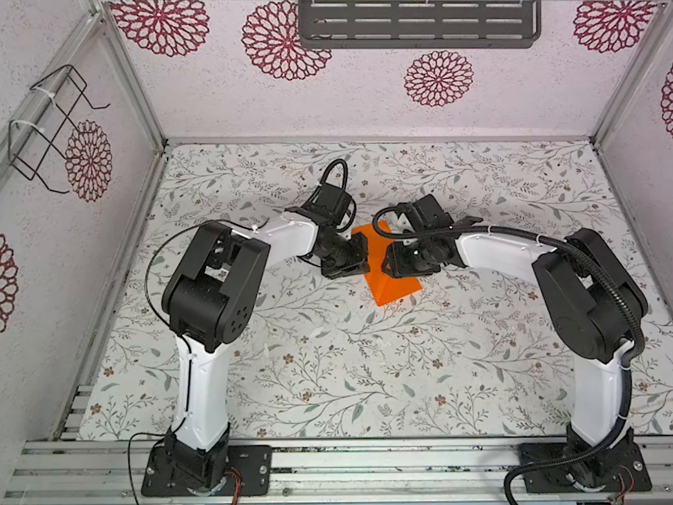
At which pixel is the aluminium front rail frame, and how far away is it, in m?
(86, 470), 0.770 m
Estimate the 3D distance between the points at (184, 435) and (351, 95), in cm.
82.1
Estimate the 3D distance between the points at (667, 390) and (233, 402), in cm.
78.0
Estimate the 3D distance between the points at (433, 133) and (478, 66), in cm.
22.6
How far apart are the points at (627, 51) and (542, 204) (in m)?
0.406
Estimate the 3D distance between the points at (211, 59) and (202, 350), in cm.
74.3
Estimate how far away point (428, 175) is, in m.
1.166
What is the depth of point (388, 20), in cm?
95.6
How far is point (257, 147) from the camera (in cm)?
122.5
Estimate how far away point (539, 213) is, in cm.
109.4
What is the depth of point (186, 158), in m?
1.207
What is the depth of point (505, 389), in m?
0.843
